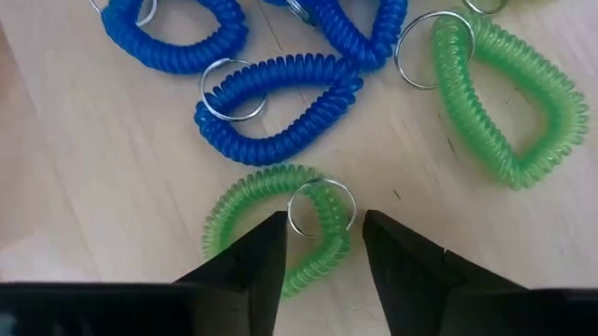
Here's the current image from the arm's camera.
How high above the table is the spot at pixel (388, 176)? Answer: It's 0.0 cm up.
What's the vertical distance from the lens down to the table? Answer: It's 10.9 cm up.
